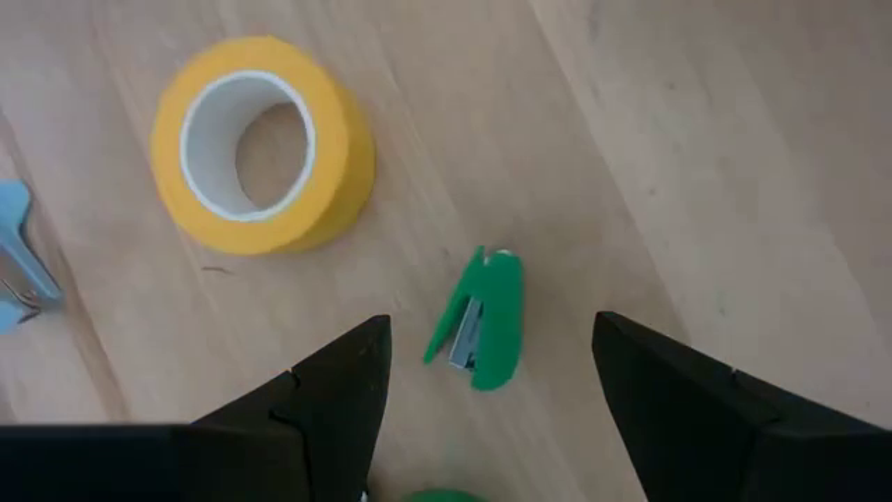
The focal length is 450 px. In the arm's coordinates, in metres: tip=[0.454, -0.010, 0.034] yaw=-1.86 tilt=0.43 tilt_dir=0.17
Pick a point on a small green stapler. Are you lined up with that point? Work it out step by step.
Small green stapler: at (480, 320)
Spot straight below the gripper: (498, 322)
Error right in the image ≈ -0.006 m
Error up in the image ≈ -0.001 m
Image right, in the arm's axes = (cos(yaw), sin(yaw)) = (cos(-1.86), sin(-1.86)) = (-0.285, -0.958)
Image up, in the arm's axes = (-sin(yaw), cos(yaw)) = (0.958, -0.285)
Move = error right × image right + error up × image up = -0.006 × (-0.285, -0.958) + (-0.001) × (0.958, -0.285) = (0.001, 0.006) m
Target = tip + move = (0.454, -0.010) + (0.001, 0.006) = (0.455, -0.004) m
Length of the move = √(0.001² + 0.006²) = 0.006 m
Lined up (within 0.02 m)? 0.006 < 0.02, so yes
